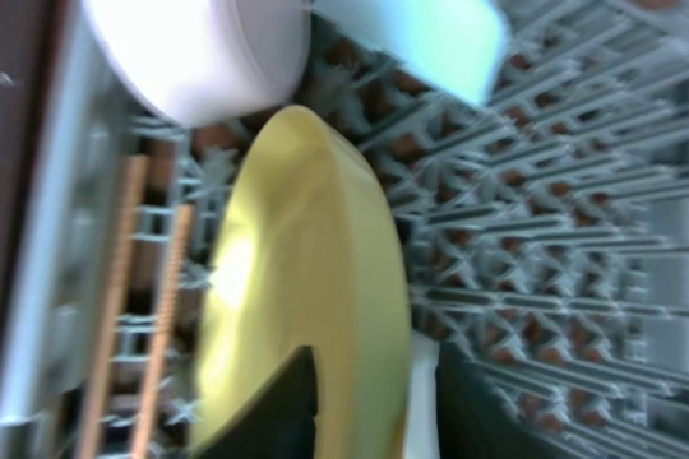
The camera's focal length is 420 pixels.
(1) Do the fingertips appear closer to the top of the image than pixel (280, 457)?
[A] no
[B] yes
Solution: [B] yes
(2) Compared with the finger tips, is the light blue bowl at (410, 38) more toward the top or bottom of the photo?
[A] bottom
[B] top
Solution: [B] top
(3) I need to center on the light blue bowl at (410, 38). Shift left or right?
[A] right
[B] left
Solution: [A] right
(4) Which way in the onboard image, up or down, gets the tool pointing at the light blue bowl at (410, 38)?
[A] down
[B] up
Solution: [B] up
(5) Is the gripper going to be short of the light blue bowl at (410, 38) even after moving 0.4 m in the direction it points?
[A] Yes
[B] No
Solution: [B] No
